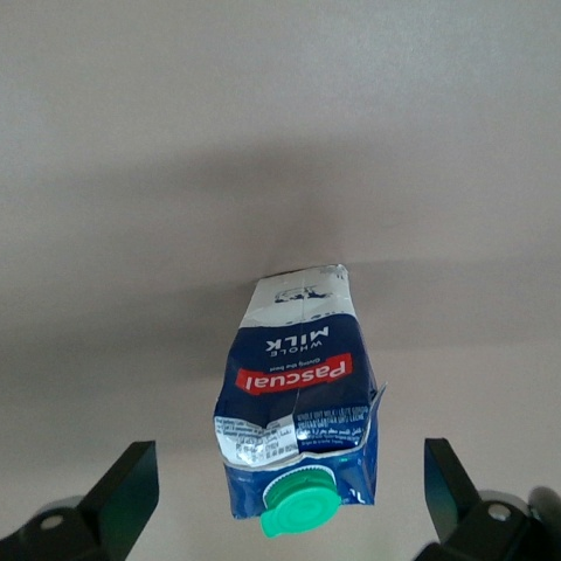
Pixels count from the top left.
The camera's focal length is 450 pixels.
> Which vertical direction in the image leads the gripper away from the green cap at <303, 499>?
up
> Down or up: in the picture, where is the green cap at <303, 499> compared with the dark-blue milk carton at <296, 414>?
down
